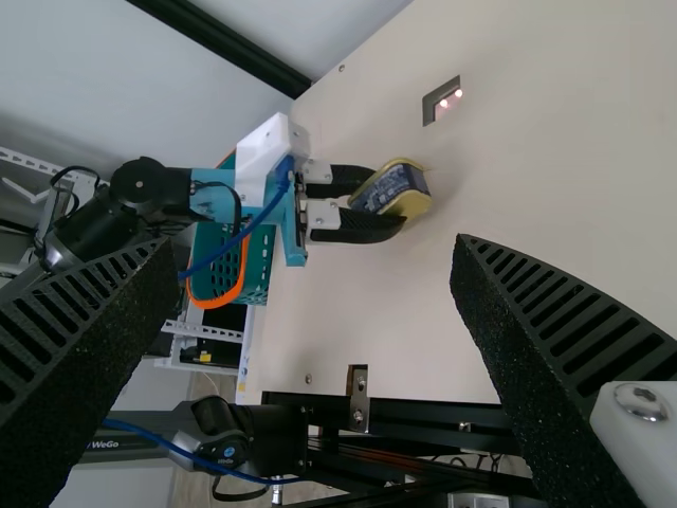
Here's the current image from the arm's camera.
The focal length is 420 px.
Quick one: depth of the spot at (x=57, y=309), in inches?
Depth: 3.2 in.
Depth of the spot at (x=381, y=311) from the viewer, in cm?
It's roughly 54.0 cm from the lens.
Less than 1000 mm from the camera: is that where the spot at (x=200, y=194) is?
yes
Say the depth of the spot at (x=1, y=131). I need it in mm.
Close to 1175 mm.
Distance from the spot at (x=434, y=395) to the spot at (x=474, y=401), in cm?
It comes to 4.9 cm.
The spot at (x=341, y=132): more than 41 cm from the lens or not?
yes
